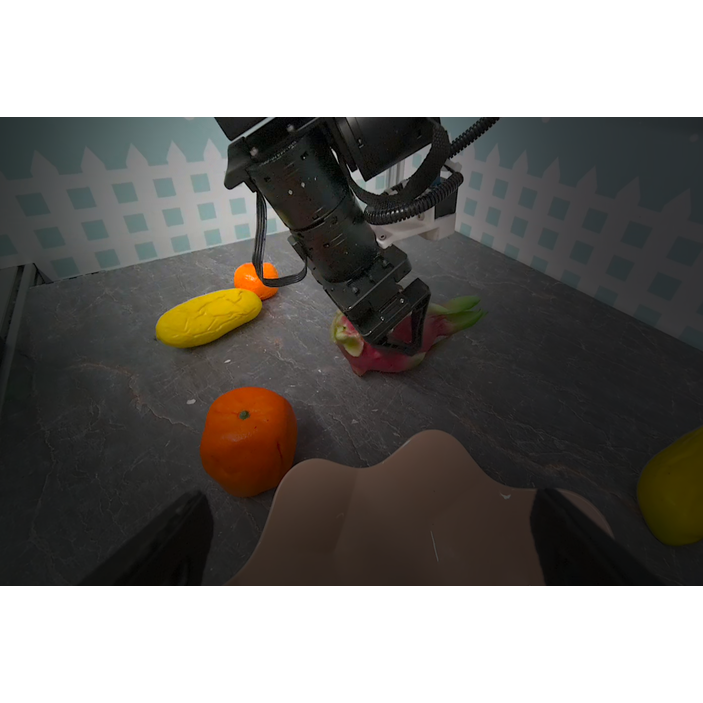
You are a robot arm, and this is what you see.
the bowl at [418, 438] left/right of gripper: right
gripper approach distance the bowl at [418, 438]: 0.120 meters
